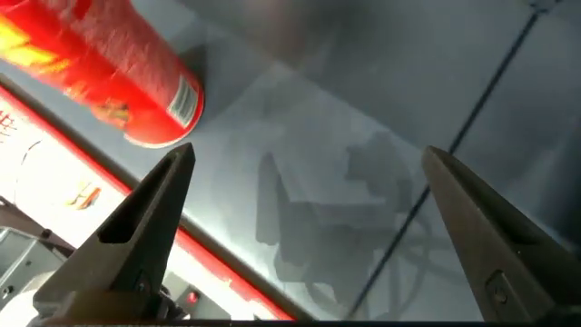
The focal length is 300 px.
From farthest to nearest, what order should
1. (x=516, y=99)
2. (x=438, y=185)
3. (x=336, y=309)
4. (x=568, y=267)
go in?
1. (x=516, y=99)
2. (x=336, y=309)
3. (x=438, y=185)
4. (x=568, y=267)

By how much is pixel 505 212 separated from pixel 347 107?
164mm

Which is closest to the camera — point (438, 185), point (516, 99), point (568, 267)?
point (568, 267)

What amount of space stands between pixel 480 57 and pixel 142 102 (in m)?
0.27

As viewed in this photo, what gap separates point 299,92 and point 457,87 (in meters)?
0.13

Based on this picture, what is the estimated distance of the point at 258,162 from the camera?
0.23 meters

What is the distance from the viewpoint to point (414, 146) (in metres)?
0.23

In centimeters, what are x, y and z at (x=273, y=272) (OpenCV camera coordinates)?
(-1.0, 7.5, 20.5)

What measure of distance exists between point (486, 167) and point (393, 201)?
7.8 cm

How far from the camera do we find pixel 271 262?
0.677 ft

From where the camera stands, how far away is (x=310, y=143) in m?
0.23

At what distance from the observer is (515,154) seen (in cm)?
22.7

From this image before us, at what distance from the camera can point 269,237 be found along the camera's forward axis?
211 mm

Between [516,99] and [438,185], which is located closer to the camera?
[438,185]

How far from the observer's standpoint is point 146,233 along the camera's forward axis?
0.08 meters

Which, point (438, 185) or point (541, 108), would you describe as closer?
point (438, 185)

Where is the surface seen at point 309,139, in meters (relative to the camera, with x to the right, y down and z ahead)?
(0.016, -0.018, 0.231)

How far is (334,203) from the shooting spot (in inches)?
8.55

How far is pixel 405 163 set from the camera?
0.739ft

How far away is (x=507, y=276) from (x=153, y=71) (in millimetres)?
179

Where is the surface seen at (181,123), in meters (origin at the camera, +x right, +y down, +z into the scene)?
(-0.078, -0.029, 0.217)

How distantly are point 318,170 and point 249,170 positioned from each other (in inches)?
2.04

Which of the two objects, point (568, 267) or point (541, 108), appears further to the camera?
point (541, 108)
